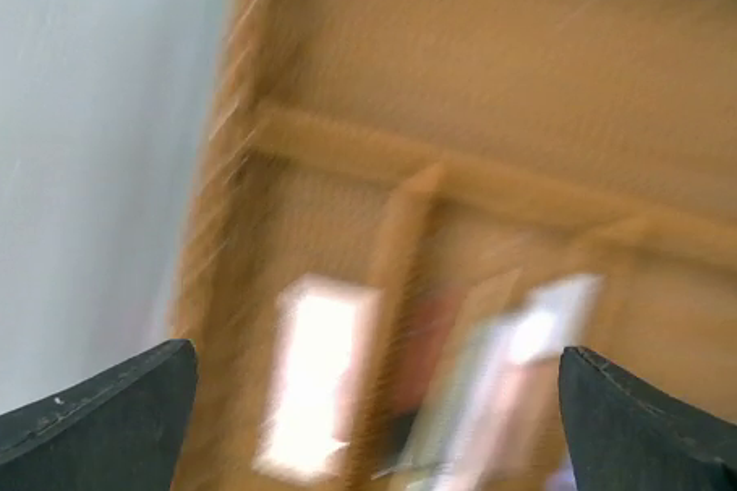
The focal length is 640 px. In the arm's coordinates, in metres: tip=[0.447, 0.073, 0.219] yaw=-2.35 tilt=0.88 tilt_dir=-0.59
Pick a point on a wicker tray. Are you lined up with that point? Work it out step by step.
Wicker tray: at (234, 161)
Going straight down, the gripper lands at: (470, 308)
Error right in the image ≈ -0.126 m
Error up in the image ≈ 0.079 m
Image right, in the arm's axes = (cos(yaw), sin(yaw)) = (cos(-2.35), sin(-2.35)) = (-0.703, -0.711)
Image up, in the arm's axes = (-sin(yaw), cos(yaw)) = (0.711, -0.703)
Move = error right · image right + error up · image up = -0.126 · (-0.703, -0.711) + 0.079 · (0.711, -0.703) = (0.145, 0.034) m
New position = tip + move = (0.447, 0.073) + (0.145, 0.034) = (0.592, 0.107) m
Distance to move = √(0.145² + 0.034²) = 0.149 m
Lined up (within 0.02 m)? 0.149 ≥ 0.02, so no
